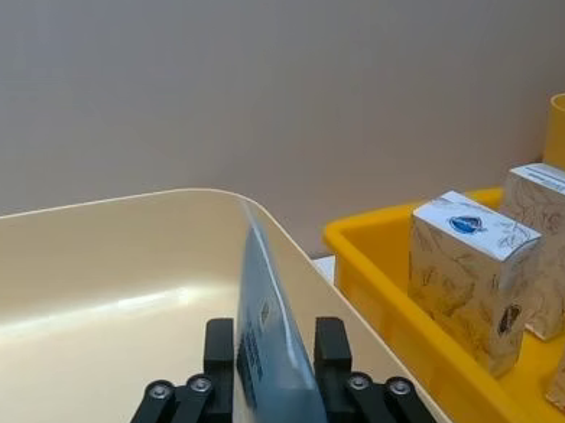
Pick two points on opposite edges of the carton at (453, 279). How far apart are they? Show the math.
Physical size: about 6.4 cm
Opposite edges: (409, 271), (526, 293)
Size in pixels = sqrt((526 - 409)^2 + (293 - 271)^2) = 119 px
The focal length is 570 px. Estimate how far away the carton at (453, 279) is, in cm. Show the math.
Distance from the camera = focal length * physical size / size in pixels = 570 * 6.4 / 119 = 30.7 cm
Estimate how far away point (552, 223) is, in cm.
34.8
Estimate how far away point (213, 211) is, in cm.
39.6
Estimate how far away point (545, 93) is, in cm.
48.0
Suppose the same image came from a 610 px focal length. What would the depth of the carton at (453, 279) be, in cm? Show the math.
Distance from the camera = focal length * physical size / size in pixels = 610 * 6.4 / 119 = 32.8 cm
